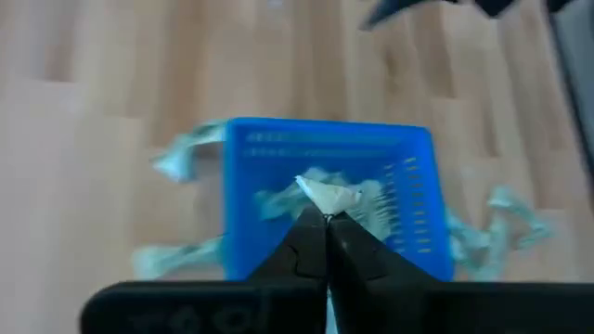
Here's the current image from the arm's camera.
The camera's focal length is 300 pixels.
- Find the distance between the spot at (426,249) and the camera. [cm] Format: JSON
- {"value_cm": 21.8}
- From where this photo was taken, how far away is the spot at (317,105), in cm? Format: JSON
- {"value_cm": 26.3}
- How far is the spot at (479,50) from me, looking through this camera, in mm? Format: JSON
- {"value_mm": 347}
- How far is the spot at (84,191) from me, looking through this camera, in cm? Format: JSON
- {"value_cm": 19.4}
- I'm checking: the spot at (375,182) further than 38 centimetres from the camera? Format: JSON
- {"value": false}
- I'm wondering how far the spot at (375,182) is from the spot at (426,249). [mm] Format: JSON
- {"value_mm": 67}
